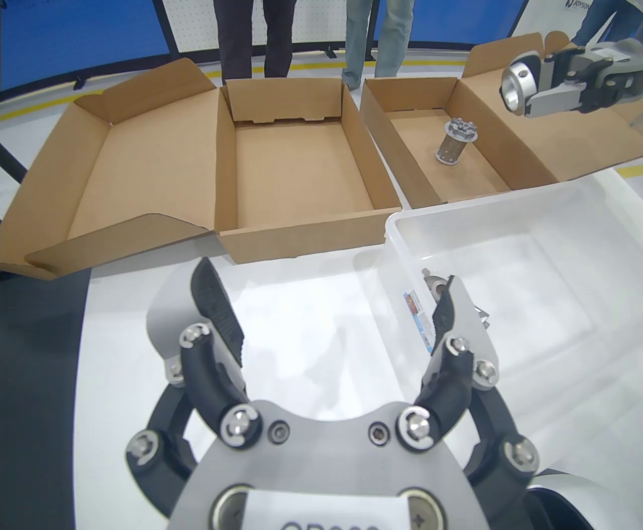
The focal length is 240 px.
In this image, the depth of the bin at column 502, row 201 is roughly 270 millimetres.
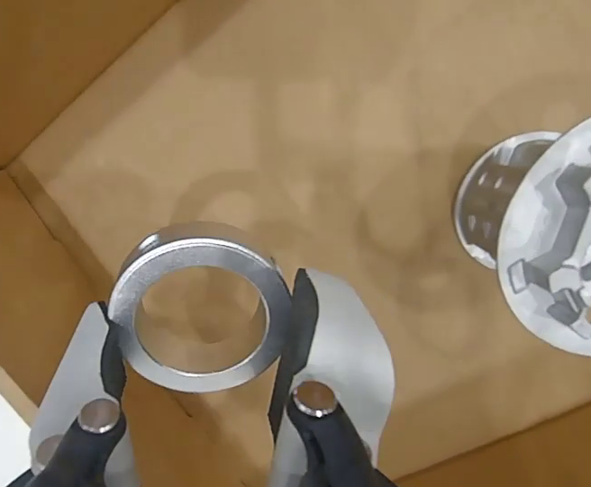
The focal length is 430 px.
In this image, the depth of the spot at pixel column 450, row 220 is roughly 164 millimetres.
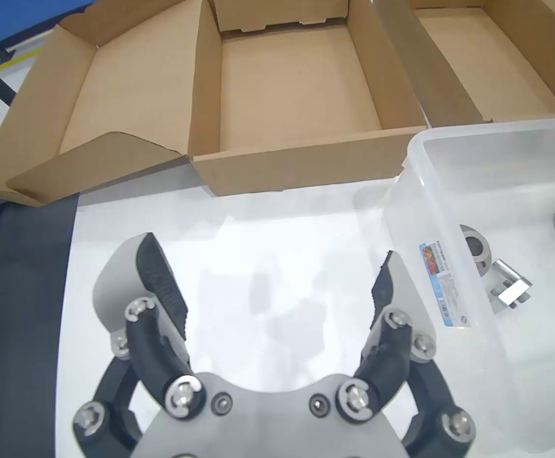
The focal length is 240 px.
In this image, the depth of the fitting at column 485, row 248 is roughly 216 millimetres.
